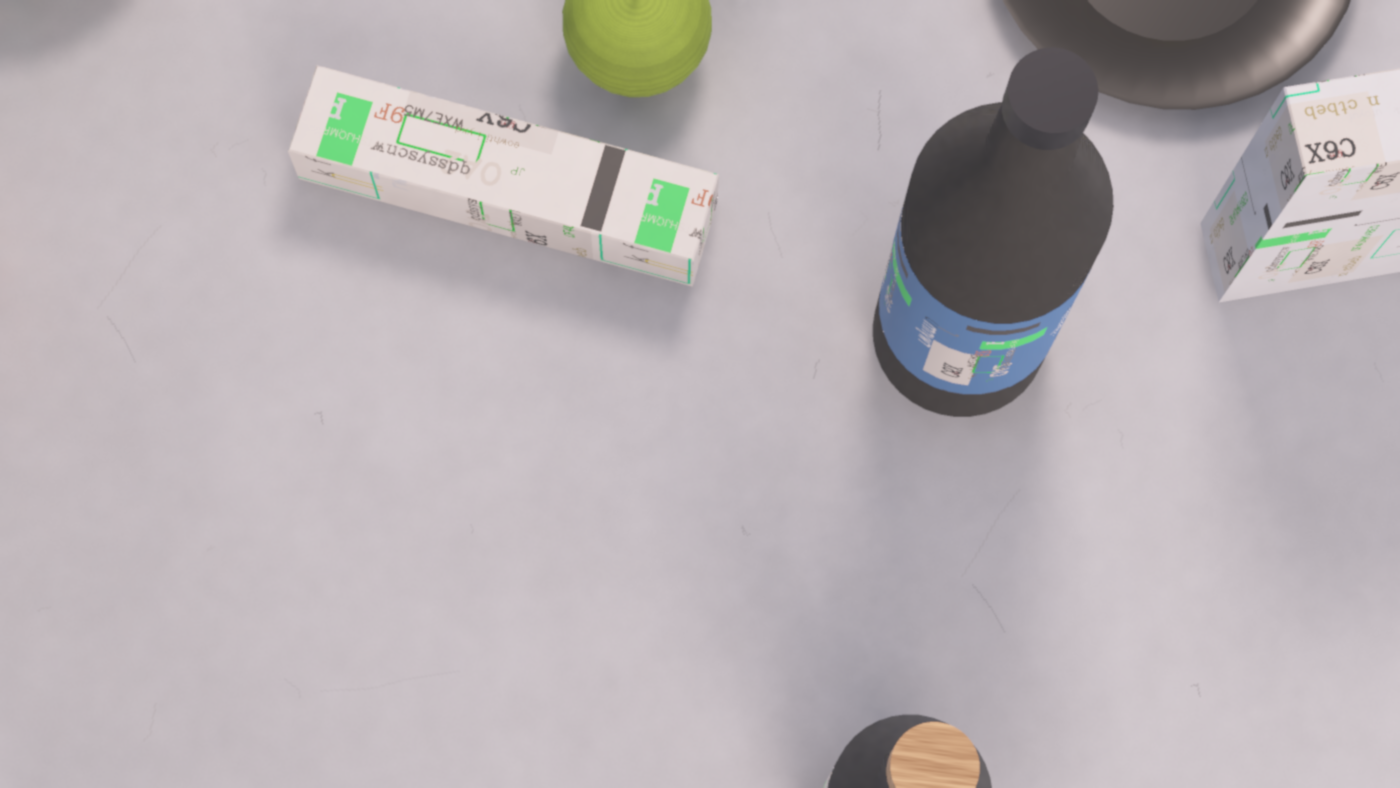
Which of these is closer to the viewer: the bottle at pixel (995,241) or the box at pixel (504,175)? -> The bottle
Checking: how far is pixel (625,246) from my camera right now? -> 1.185 m
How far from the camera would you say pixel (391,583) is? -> 1.183 m
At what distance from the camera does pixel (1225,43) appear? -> 1.239 m
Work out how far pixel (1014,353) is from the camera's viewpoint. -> 1.105 m
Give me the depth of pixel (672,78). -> 1.202 m
